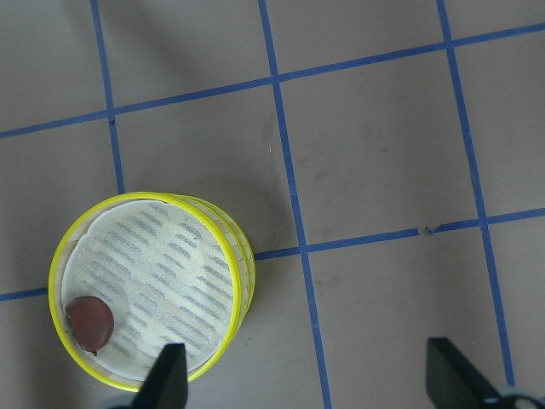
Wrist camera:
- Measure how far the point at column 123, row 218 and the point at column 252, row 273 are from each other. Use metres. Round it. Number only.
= 0.17
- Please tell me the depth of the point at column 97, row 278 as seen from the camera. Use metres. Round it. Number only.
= 0.48
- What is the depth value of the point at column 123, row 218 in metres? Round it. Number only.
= 0.47
